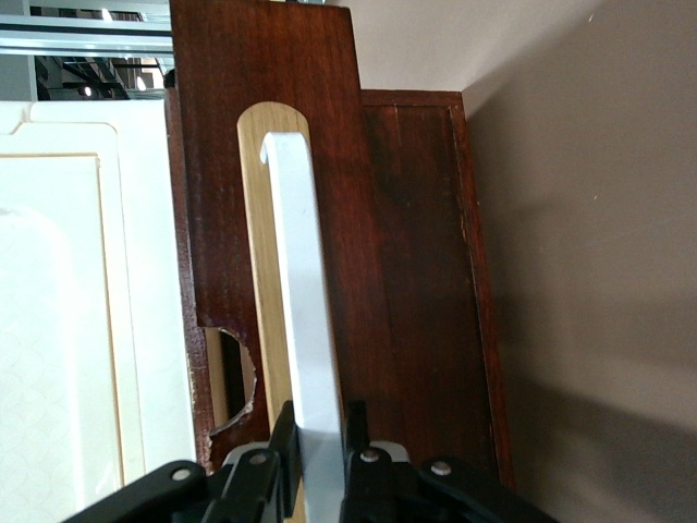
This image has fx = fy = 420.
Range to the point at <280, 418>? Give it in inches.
approx. 5.6 inches

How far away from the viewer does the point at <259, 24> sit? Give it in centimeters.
approx. 18.0 centimeters

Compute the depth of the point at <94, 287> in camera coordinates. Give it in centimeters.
approx. 24.8 centimeters

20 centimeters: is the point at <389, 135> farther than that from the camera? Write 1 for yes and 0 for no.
1

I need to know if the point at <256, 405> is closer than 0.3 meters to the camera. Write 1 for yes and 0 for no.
1

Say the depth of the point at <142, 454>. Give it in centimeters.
approx. 24.8 centimeters

